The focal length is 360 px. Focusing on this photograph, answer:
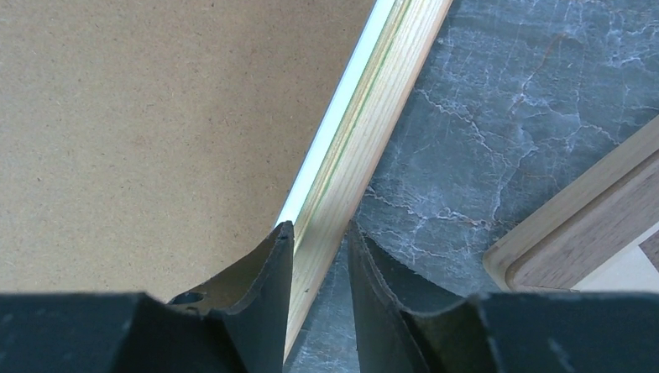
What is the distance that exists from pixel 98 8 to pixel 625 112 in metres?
0.238

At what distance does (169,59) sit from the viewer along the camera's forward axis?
15.0 cm

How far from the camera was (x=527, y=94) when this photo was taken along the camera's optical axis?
16.8 centimetres

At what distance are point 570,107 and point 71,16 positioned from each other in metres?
0.222

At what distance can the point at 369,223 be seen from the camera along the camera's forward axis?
0.173m

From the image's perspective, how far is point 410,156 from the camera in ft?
0.556

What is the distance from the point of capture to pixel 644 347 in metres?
0.031

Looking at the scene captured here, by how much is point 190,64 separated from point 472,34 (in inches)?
4.91

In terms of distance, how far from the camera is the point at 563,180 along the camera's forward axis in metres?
0.174

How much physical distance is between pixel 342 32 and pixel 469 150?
7.9 centimetres

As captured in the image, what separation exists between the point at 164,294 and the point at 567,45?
217 millimetres

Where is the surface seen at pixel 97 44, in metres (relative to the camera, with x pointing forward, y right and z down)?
(0.148, -0.096, -0.059)

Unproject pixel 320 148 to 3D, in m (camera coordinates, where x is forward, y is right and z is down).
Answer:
(0.155, -0.004, -0.016)

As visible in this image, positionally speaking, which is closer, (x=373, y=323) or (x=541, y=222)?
(x=373, y=323)

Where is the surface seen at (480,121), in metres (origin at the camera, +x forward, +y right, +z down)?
(0.169, 0.070, -0.030)

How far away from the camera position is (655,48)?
0.168 meters

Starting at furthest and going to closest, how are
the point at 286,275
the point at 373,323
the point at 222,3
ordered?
the point at 222,3
the point at 286,275
the point at 373,323

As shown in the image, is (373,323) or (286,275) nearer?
(373,323)

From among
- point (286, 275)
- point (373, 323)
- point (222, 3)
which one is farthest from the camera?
point (222, 3)

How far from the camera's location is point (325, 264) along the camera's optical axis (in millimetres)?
159

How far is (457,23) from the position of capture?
16.3 cm

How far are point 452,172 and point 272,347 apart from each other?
12.1 cm
